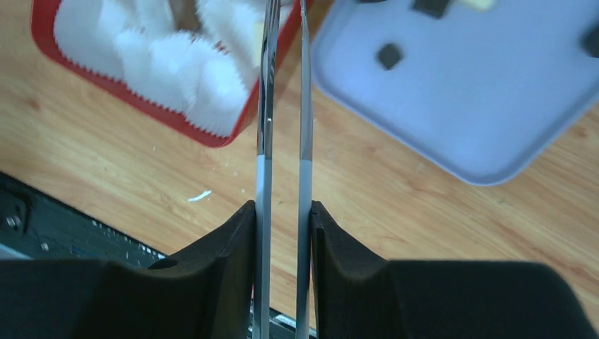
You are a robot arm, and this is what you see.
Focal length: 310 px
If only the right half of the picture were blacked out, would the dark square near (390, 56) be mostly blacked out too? Yes
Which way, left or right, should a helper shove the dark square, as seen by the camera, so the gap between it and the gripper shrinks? Left
